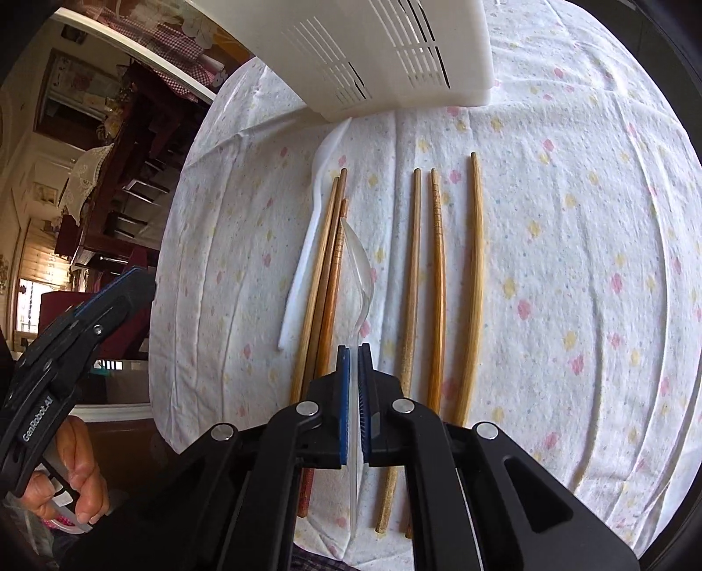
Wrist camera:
- Depth estimate for the spot at (376, 138), please.
(1) 16.5 centimeters
(2) 35.1 centimeters
- 1
- Tell me how far into the scene the spot at (376, 150) sits, measured from the camera.
(1) 10.0 centimeters
(2) 16.4 centimeters
- 2
- i need the depth for the spot at (216, 89)
(1) 144.1 centimeters
(2) 80.9 centimeters
- 2
- does the spot at (554, 390) exceed 5 centimeters in distance from the camera
(1) No
(2) Yes
- 2
- From this vantage point, how far off is the spot at (345, 282)?
(1) 3.9 centimeters
(2) 16.2 centimeters
(3) 8.0 centimeters
(4) 32.8 centimeters
- 2
- What's the extra depth of the spot at (251, 67) beyond the spot at (245, 360)?
(1) 6.6 centimeters
(2) 18.4 centimeters
(3) 11.0 centimeters
(4) 30.7 centimeters
- 3
